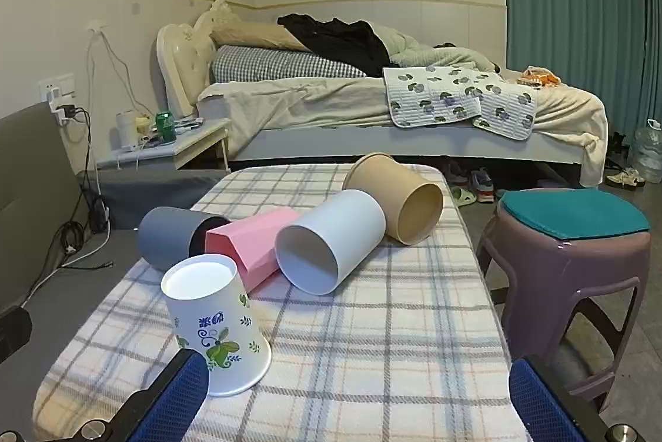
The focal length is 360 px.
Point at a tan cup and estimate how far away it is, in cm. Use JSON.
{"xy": [396, 204], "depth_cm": 36.2}
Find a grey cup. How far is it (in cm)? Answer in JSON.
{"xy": [169, 239], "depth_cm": 32.0}
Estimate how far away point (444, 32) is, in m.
2.51
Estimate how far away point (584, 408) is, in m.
0.07
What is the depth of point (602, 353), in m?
0.85
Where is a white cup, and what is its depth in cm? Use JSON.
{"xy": [330, 242], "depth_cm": 29.6}
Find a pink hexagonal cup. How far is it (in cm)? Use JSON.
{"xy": [248, 245], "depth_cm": 30.9}
